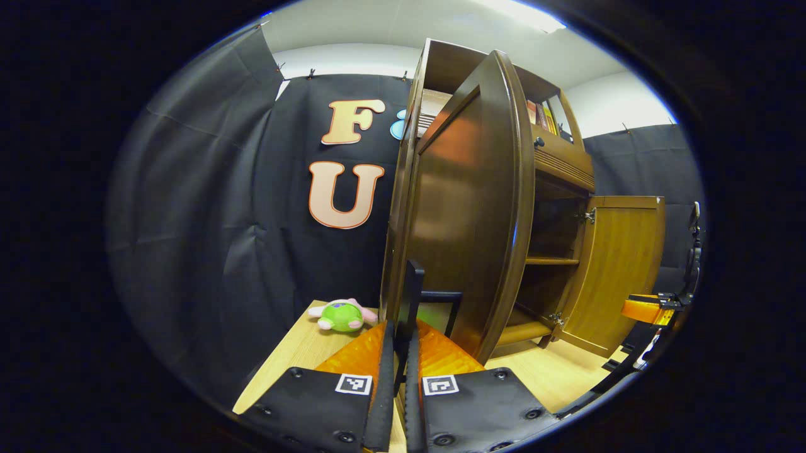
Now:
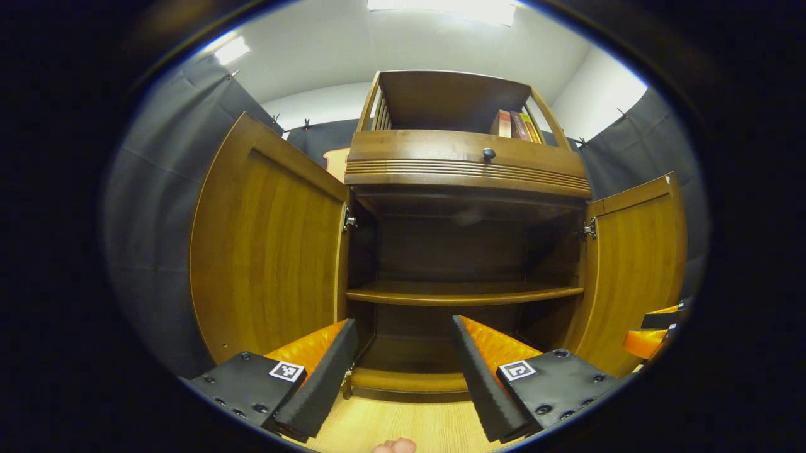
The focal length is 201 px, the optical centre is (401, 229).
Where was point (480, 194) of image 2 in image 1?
hidden
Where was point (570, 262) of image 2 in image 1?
[567, 237]
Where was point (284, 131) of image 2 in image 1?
[285, 79]
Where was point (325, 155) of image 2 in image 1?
[331, 104]
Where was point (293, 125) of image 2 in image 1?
[296, 74]
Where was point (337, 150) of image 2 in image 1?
[347, 101]
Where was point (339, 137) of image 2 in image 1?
[348, 89]
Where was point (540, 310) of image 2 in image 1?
[534, 276]
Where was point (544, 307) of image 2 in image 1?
[539, 273]
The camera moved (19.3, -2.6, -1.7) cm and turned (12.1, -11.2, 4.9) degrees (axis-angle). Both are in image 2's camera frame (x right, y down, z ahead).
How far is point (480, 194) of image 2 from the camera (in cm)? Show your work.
In image 1: hidden, so can't triangulate
Estimated depth: about 37.2 cm
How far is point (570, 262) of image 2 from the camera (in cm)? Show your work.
In image 1: (567, 237)
Lens distortion: too large to triangulate
Estimated depth: about 38.6 cm
